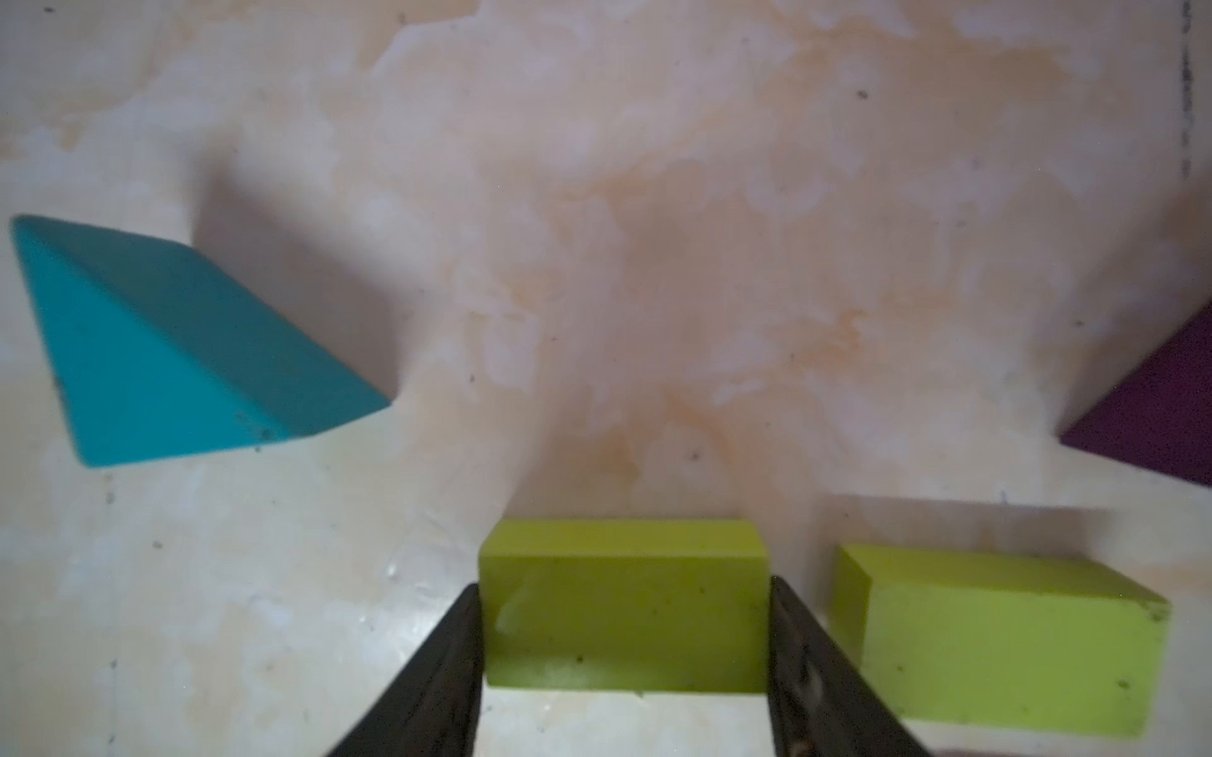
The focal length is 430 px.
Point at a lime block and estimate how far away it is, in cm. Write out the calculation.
Position in the image: (623, 609)
Endpoints: (482, 606), (768, 607)
Size in pixels = sqrt((768 - 482)^2 + (607 - 606)^2) = 286 px
Actual size: about 5.9 cm
Distance = focal length * actual size / size in pixels = 430 * 5.9 / 286 = 8.9 cm
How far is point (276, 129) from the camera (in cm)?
9.5
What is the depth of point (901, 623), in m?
0.086
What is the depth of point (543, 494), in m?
0.101
